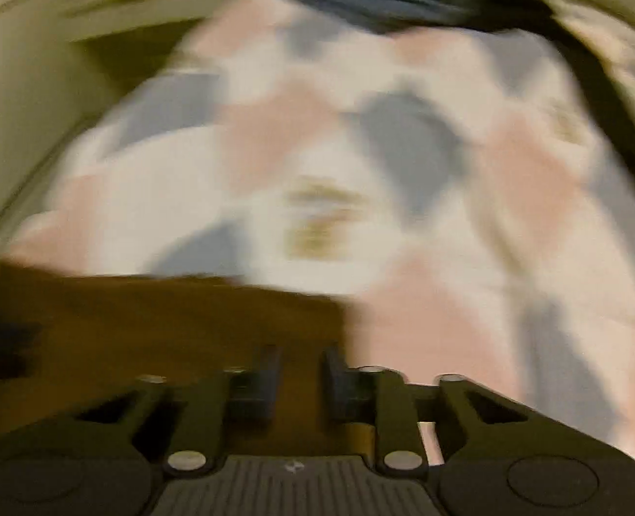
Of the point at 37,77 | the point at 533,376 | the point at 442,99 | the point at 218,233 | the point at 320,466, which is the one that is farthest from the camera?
the point at 37,77

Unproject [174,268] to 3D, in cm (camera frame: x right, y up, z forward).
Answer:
(-9.3, -0.6, 22.4)

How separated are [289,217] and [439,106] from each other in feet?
0.713

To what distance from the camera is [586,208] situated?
0.281 m

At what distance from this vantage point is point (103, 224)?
242 millimetres

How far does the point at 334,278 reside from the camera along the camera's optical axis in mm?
224

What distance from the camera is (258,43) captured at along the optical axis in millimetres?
437

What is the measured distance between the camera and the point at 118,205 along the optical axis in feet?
0.835

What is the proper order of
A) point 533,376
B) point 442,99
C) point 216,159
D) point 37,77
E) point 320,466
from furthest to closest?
point 37,77
point 442,99
point 216,159
point 533,376
point 320,466

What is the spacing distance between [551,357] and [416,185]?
0.163 m

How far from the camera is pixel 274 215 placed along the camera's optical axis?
0.835 feet

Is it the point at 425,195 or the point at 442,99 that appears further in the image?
the point at 442,99

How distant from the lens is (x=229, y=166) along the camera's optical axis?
286 millimetres

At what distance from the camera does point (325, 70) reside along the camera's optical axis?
0.379 m

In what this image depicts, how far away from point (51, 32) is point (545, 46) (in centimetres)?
154.8

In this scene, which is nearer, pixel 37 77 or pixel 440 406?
pixel 440 406

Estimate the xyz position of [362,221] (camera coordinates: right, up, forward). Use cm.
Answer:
(3.1, 2.6, 25.3)

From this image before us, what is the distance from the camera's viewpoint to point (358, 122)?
0.319 meters

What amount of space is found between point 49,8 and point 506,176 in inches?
61.91

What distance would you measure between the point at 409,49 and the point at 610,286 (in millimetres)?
358

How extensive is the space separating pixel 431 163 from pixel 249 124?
16.8cm

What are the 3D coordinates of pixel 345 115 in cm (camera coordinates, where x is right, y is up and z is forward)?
(2.7, 13.4, 32.4)

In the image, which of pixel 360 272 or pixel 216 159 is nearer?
pixel 360 272
